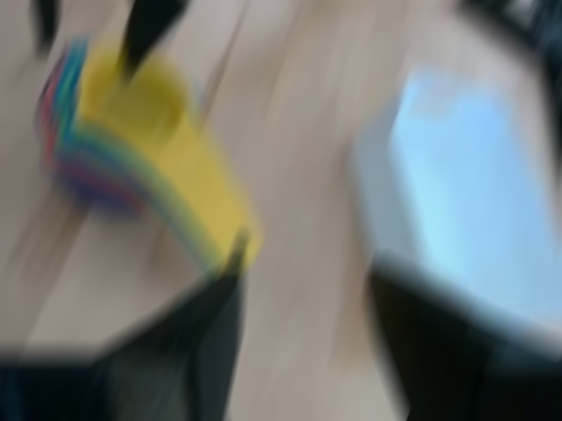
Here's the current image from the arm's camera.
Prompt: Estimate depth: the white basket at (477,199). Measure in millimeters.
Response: About 367 mm from the camera.

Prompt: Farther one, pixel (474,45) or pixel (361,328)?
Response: Pixel (474,45) is further away.

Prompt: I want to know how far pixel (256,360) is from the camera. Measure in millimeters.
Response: Its depth is about 245 mm.

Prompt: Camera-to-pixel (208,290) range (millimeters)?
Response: I'd say 83 mm.

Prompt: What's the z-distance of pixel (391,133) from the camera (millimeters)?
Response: 294 mm, roughly.

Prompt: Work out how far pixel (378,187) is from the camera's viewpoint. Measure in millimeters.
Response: It's roughly 309 mm from the lens.

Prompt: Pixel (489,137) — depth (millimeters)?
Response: The camera is 353 mm from pixel (489,137).

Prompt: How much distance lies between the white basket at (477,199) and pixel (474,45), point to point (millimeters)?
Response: Looks like 318 mm.

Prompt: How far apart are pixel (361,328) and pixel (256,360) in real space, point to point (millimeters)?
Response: Somewhere around 92 mm.

